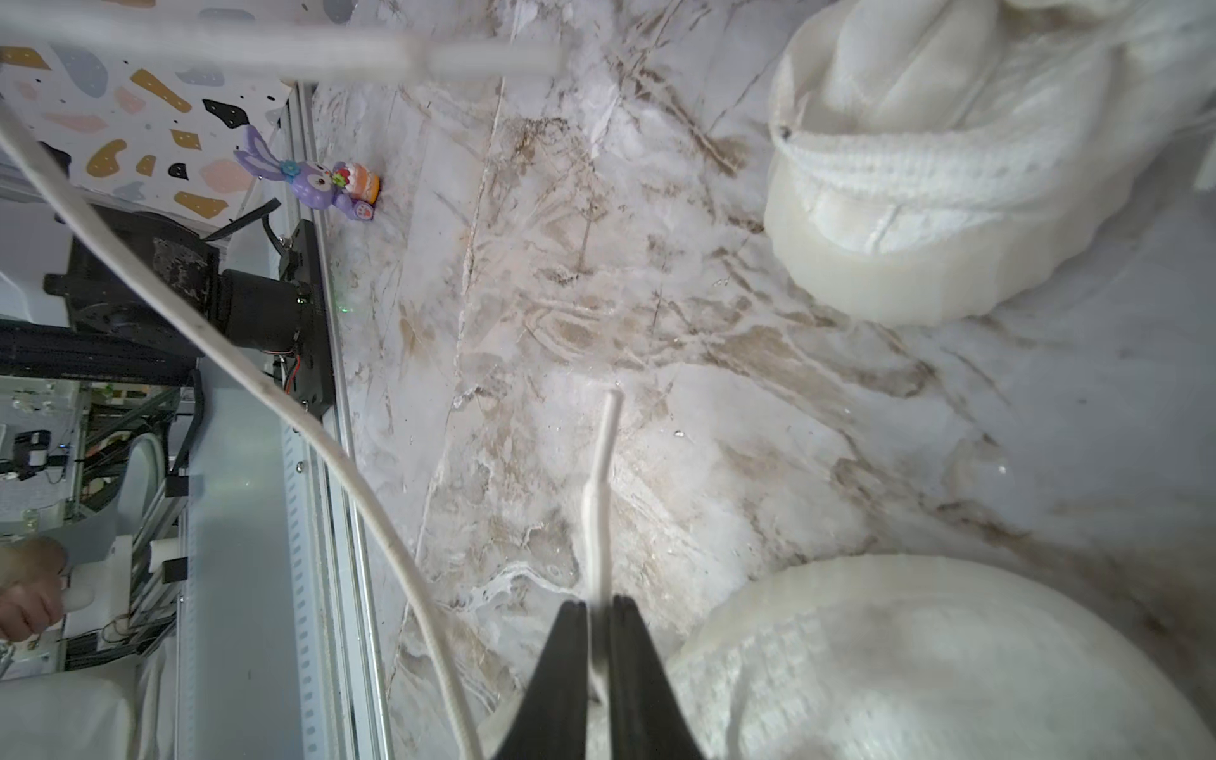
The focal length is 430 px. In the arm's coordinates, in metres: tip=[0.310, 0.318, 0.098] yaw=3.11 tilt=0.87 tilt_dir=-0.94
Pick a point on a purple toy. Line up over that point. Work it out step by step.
Purple toy: pixel (316, 183)
Going straight down, the gripper lands at: (726, 559)
Gap right in the image ~ -0.296 m
Gap up in the image ~ 0.228 m
Image right, in the arm's axes = (cos(yaw), sin(yaw)) = (cos(3.11), sin(3.11)) = (-1.000, 0.032)
Image up, in the arm's axes = (-sin(yaw), cos(yaw)) = (-0.032, -1.000)
Move = gap right * image right + gap up * image up = -0.296 * (-1.000, 0.032) + 0.228 * (-0.032, -1.000) = (0.289, -0.237) m
Target = tip + move = (0.310, 0.318) + (0.289, -0.237) = (0.599, 0.081) m
Distance to move = sqrt(0.289**2 + (-0.237)**2) = 0.374 m
Lined up before the move (within 0.02 m)? 0.374 >= 0.02, so no
